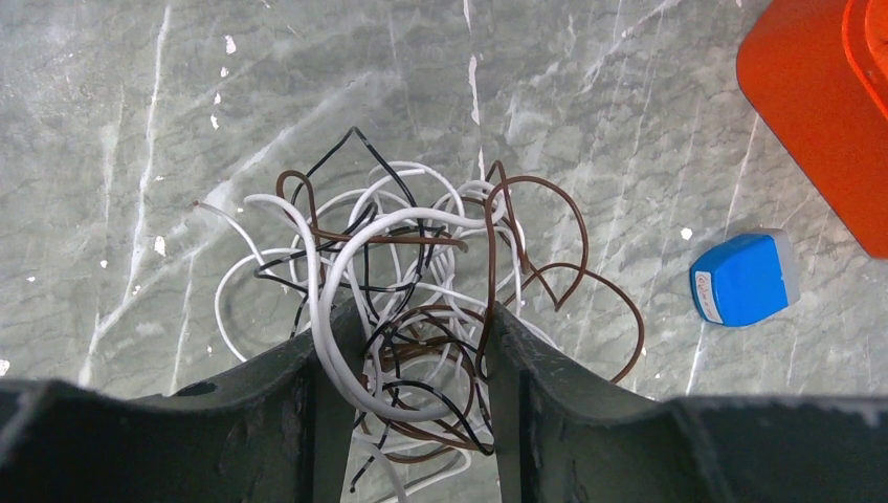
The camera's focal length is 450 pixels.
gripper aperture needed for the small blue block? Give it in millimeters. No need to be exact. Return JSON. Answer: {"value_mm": 57}
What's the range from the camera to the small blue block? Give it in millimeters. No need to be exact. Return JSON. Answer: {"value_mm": 234}
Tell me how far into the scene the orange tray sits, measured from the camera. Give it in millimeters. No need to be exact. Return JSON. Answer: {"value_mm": 214}
